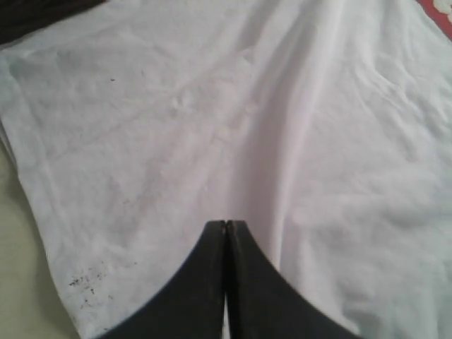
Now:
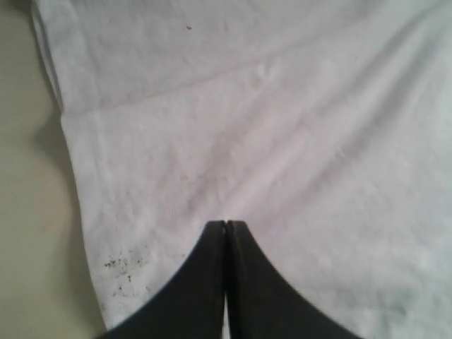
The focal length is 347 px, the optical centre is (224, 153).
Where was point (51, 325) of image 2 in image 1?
out of view
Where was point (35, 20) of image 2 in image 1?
out of view
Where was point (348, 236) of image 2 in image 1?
hidden
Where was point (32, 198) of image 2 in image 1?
out of view
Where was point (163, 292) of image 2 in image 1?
on the gripper
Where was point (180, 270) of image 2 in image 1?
on the gripper
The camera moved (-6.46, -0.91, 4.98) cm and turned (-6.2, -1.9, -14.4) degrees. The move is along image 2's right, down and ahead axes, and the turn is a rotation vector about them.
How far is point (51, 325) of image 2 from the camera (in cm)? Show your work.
In image 1: out of view, so can't triangulate
Depth ≈ 19.2 cm
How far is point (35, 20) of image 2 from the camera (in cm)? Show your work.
In image 1: out of view, so can't triangulate
Depth ≈ 23.1 cm
